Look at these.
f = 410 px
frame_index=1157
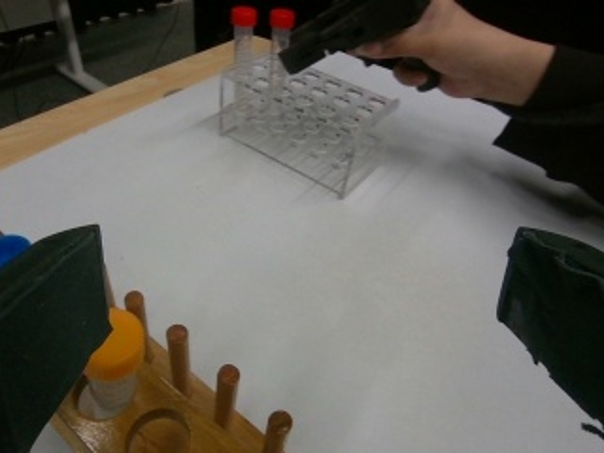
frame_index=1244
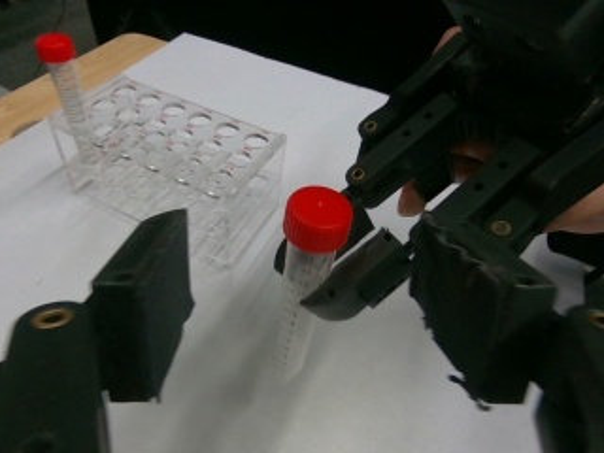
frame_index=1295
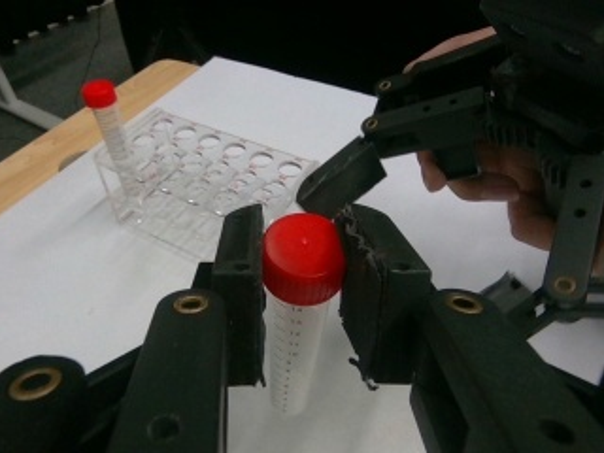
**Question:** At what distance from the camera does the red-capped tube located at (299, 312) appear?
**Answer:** 9.2 centimetres

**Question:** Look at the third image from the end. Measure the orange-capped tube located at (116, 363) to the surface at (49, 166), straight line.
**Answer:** 31.5 centimetres

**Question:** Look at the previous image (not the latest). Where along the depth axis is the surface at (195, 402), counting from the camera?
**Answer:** 23.4 centimetres

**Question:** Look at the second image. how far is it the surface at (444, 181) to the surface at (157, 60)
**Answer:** 42.2 centimetres

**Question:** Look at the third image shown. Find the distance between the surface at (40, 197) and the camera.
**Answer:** 36.8 centimetres

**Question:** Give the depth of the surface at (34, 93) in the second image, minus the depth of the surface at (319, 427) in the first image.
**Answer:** 21.0 centimetres

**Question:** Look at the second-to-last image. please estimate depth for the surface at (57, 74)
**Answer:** 24.9 centimetres

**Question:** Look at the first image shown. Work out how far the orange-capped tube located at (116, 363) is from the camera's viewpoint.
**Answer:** 12.1 centimetres

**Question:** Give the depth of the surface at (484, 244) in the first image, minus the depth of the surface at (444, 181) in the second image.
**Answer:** 17.7 centimetres

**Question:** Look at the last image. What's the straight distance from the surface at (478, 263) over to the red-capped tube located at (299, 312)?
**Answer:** 28.6 centimetres

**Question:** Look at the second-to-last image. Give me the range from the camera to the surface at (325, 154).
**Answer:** 40.7 centimetres

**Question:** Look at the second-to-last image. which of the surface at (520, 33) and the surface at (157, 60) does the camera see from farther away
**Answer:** the surface at (157, 60)

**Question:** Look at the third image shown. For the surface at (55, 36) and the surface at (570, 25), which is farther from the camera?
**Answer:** the surface at (55, 36)

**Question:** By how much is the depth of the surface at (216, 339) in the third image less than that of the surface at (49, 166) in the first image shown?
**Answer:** 30.1 centimetres

